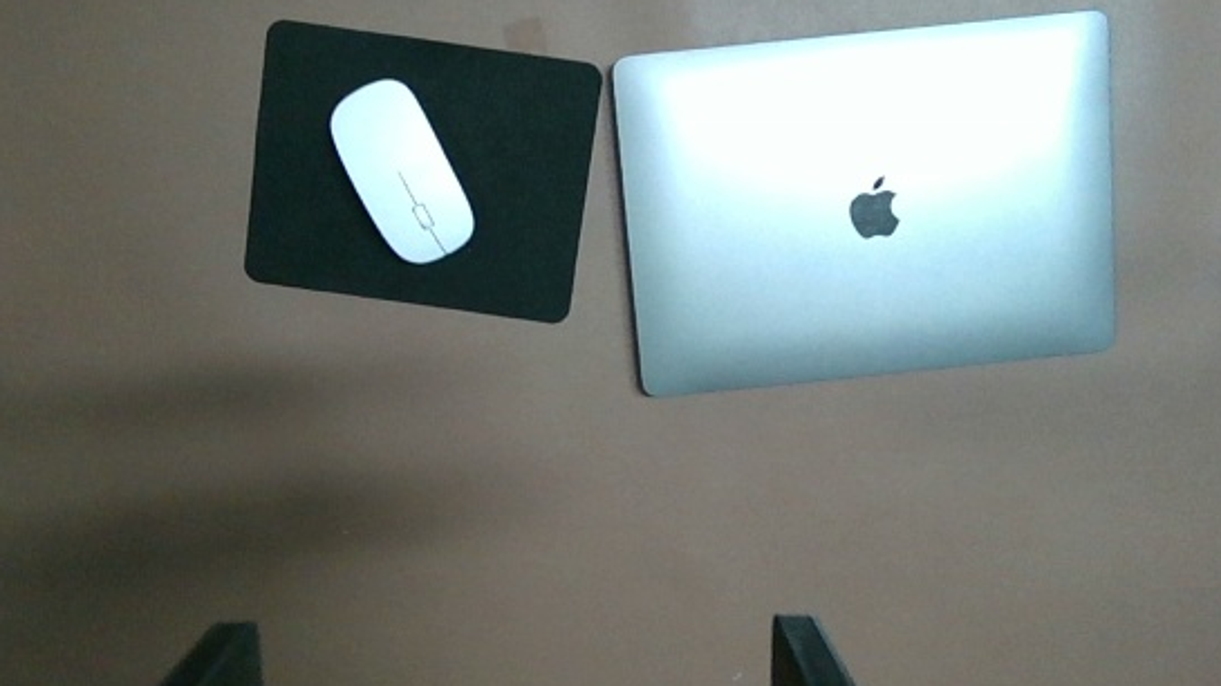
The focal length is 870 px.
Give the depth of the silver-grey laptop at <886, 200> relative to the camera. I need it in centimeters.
about 54 centimeters
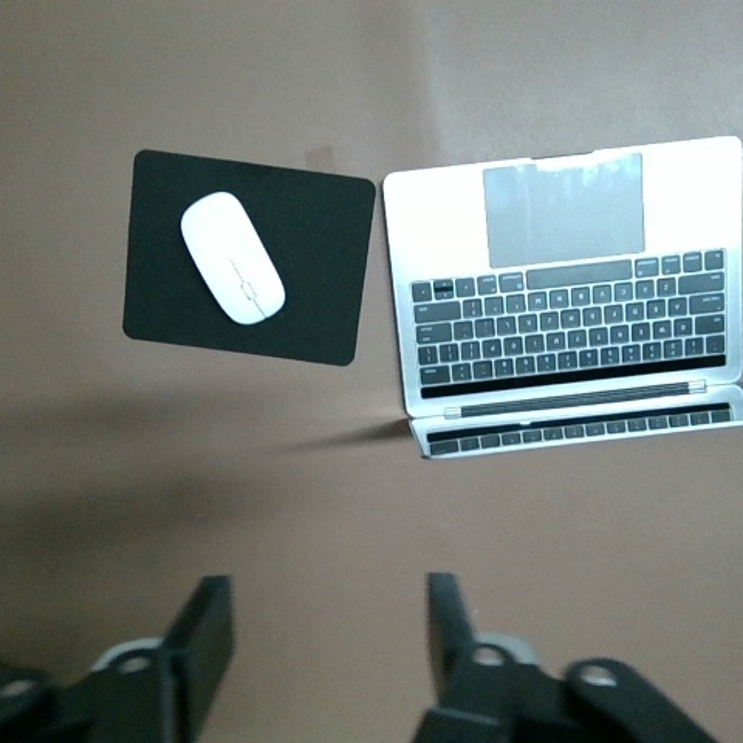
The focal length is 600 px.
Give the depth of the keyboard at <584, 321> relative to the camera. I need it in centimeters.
about 52 centimeters
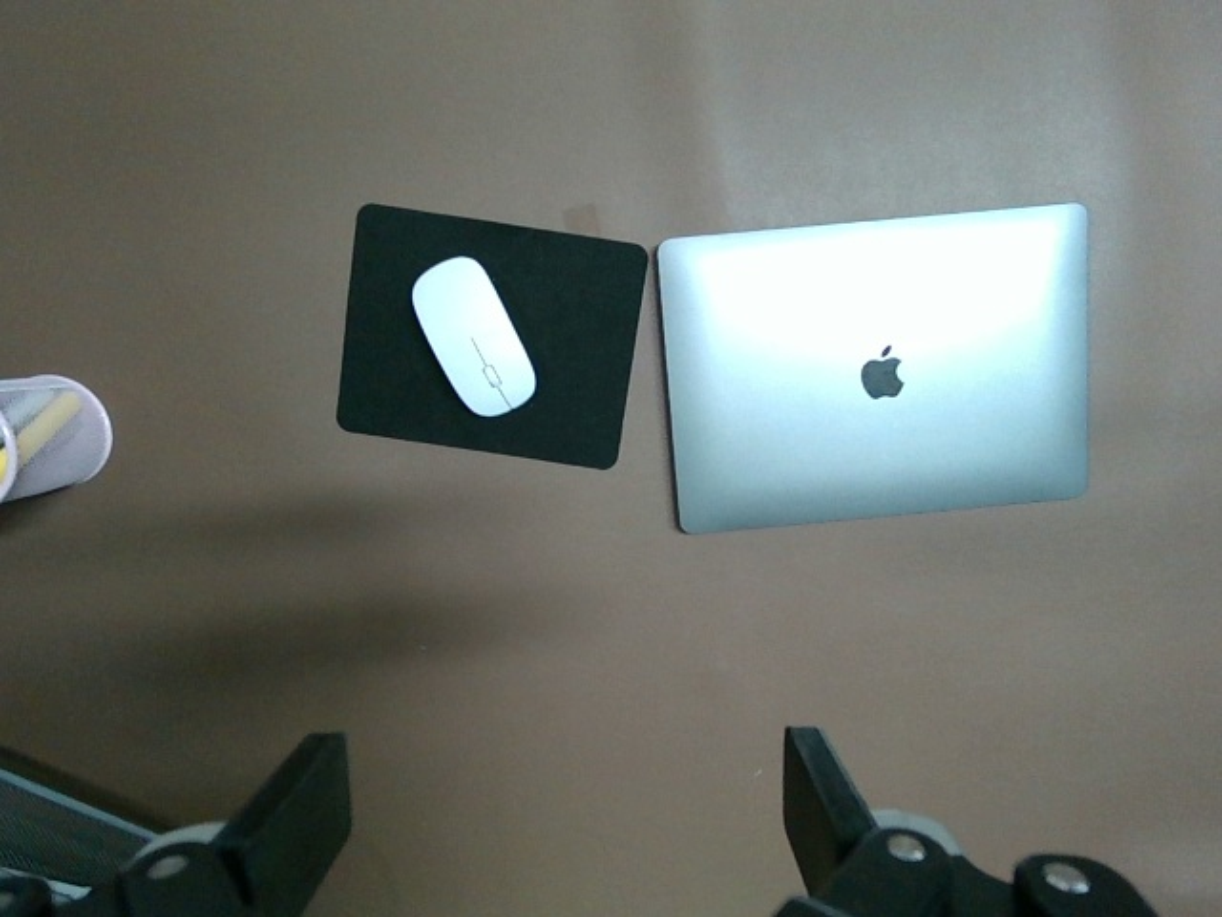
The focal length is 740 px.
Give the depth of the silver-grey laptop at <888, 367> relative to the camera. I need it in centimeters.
about 53 centimeters
